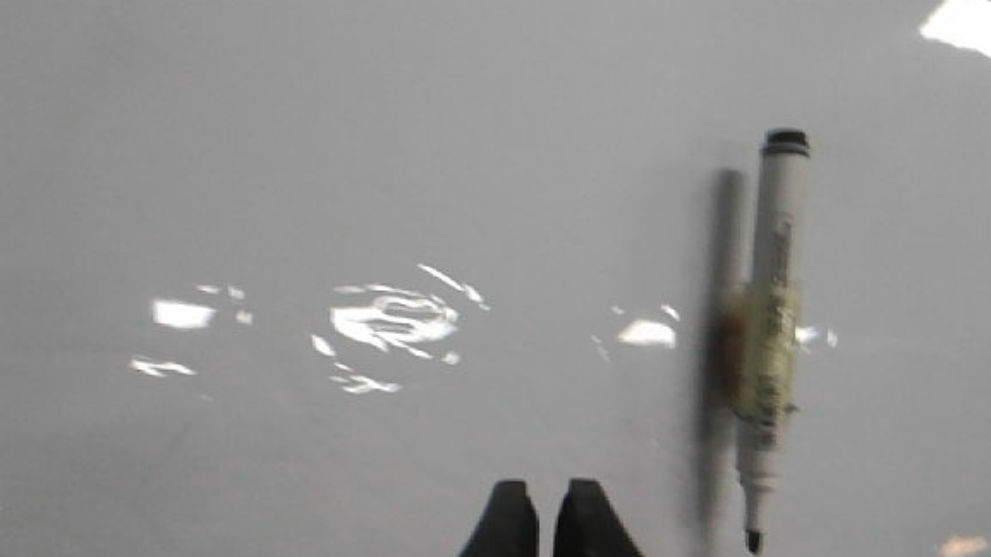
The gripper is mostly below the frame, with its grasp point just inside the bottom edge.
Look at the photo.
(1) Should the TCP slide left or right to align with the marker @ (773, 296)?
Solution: right
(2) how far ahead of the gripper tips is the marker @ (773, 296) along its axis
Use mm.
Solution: 149
